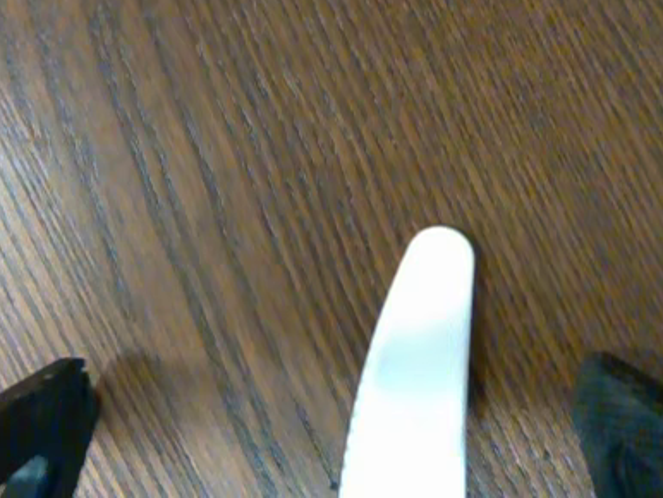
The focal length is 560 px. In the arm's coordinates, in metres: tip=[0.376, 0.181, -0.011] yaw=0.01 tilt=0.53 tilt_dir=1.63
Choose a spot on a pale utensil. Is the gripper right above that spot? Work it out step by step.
Pale utensil: pixel (414, 361)
Spot straight below the gripper: (334, 377)
Gap right in the image ≈ 0.014 m
Gap up in the image ≈ 0.004 m
Image right, in the arm's axes = (cos(yaw), sin(yaw)) = (cos(0.01), sin(0.01)) = (1.000, 0.010)
Image up, in the arm's axes = (-sin(yaw), cos(yaw)) = (-0.010, 1.000)
Move = gap right * image right + gap up * image up = 0.014 * (1.000, 0.010) + 0.004 * (-0.010, 1.000) = (0.014, 0.004) m
Goal = tip + move = (0.376, 0.181) + (0.014, 0.004) = (0.390, 0.185) m
Length of the move = sqrt(0.014^2 + 0.004^2) = 0.015 m
Lined up (within 0.02 m)? 0.015 < 0.02, so yes
